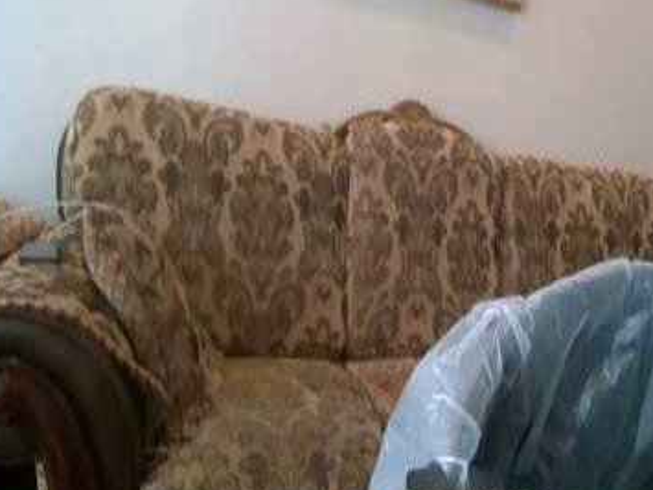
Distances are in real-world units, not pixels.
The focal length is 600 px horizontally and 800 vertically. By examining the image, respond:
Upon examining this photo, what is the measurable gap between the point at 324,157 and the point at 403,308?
1.342 feet

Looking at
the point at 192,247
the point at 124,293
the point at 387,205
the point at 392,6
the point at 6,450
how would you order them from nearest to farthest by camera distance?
the point at 6,450, the point at 124,293, the point at 192,247, the point at 387,205, the point at 392,6

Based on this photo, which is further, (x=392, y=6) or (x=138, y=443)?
(x=392, y=6)

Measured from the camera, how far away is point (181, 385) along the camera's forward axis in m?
1.241

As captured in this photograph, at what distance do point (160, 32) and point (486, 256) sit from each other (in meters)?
1.119

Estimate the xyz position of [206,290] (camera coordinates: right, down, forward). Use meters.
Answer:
(-0.305, 0.090, 1.647)

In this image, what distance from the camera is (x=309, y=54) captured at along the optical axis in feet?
6.596

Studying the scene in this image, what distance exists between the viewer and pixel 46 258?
51.26 inches

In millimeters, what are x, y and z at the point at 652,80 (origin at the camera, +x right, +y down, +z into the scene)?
(1364, -525, 2335)

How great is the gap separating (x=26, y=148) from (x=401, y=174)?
1066 mm

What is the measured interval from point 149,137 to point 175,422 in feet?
2.132

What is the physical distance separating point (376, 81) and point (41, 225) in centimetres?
106.0

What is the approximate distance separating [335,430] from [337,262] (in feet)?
1.869

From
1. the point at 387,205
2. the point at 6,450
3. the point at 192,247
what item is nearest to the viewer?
the point at 6,450

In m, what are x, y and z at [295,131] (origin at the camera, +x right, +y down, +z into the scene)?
(-0.080, -0.245, 1.777)

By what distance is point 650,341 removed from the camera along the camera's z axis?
268 millimetres

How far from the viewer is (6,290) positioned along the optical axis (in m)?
1.110

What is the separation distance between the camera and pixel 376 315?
1.775 m

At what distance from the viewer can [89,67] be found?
186.6 centimetres

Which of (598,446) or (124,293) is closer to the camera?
(598,446)

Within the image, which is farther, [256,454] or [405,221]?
[405,221]

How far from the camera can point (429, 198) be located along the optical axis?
6.018ft

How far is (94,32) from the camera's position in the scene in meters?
1.863
